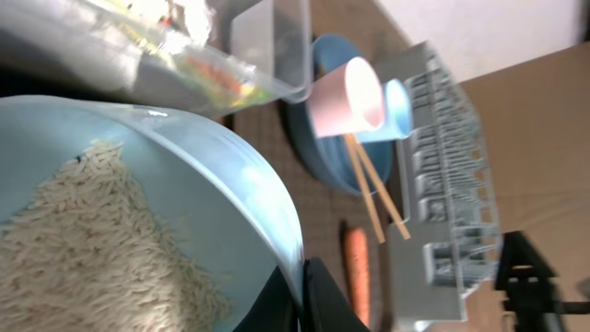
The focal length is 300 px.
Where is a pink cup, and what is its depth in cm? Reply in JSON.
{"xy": [345, 101], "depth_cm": 28.8}
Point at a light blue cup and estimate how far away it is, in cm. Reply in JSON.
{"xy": [396, 128], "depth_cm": 36.2}
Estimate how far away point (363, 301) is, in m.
0.369
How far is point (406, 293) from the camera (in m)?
0.469
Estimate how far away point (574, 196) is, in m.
0.804
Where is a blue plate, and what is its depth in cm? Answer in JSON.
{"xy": [318, 161], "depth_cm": 31.5}
